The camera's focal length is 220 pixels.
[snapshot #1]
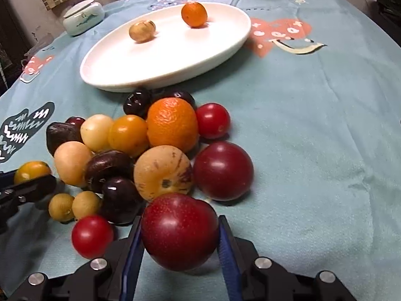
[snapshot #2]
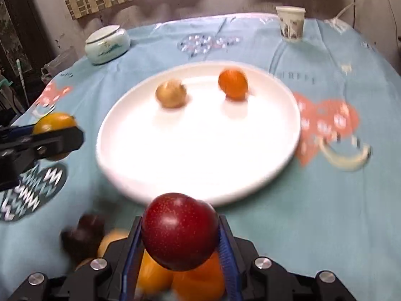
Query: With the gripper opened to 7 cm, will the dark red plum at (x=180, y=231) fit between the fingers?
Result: yep
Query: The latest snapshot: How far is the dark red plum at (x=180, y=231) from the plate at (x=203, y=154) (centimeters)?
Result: 16.6 cm
